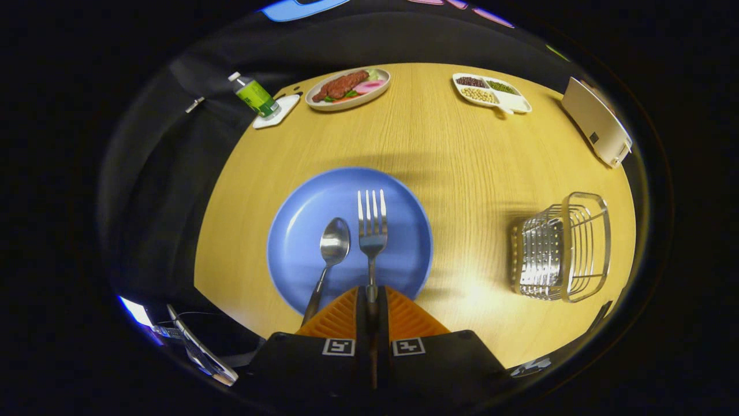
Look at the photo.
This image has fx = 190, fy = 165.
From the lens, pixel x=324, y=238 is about 23 cm away.
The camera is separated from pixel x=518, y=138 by 21 cm.
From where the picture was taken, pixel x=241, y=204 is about 31 cm away.
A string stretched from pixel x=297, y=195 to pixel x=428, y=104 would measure 29 cm.
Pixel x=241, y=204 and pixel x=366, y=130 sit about 29 cm from each other.
